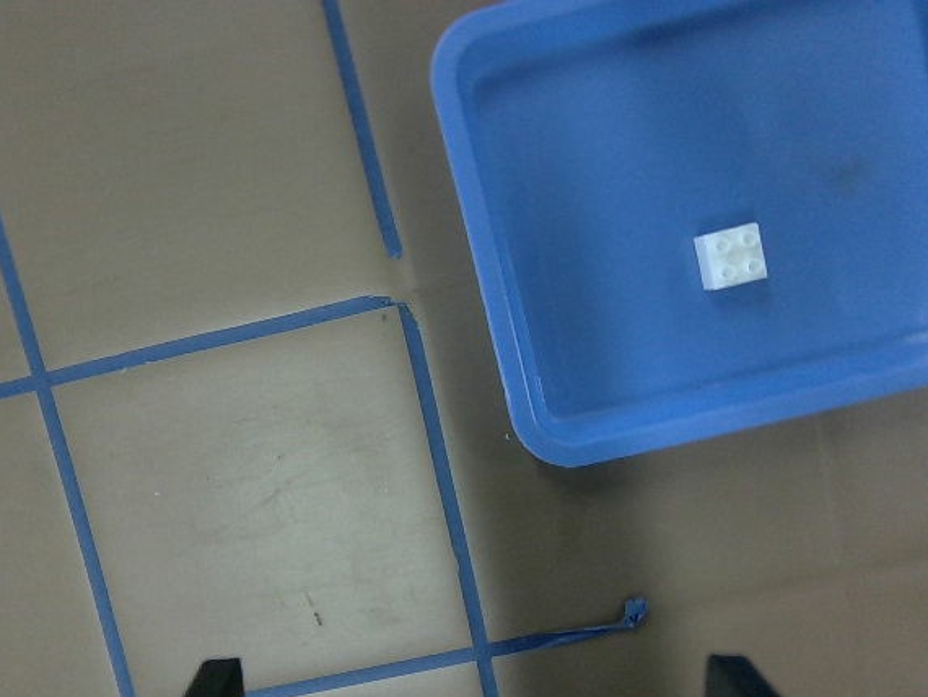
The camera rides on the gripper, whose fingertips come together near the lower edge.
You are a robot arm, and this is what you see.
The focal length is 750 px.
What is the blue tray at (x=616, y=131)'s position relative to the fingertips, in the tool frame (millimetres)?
106 millimeters to the right, 183 millimeters up, 326 millimeters forward
